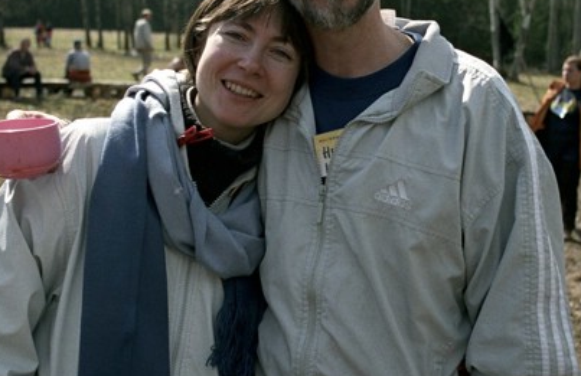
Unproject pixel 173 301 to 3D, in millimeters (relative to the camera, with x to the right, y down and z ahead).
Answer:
(-266, 259, 1737)

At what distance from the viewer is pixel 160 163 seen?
1.69 metres

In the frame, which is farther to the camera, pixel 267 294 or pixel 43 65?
pixel 43 65

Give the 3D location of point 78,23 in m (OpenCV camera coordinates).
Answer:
(-19.30, -14.98, 67.94)

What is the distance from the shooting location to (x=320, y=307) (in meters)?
1.72

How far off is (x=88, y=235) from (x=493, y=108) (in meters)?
0.95

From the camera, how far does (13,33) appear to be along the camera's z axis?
48.9m

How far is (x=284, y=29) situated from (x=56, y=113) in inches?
553

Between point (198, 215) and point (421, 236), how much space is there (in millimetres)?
503

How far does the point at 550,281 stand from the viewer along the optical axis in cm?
164

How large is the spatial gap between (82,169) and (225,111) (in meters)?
0.37

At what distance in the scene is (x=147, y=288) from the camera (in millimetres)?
1672

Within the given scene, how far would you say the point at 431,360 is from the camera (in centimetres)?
173

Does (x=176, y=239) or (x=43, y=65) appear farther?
(x=43, y=65)

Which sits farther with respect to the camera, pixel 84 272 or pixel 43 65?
pixel 43 65

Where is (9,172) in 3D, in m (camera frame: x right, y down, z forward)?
(-0.59, -0.03, 1.58)

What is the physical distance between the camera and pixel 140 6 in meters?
46.0

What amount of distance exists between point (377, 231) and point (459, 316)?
0.29m

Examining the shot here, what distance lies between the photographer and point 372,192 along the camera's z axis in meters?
1.72

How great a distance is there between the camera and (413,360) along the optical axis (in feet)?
5.60

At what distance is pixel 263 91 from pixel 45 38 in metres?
43.3
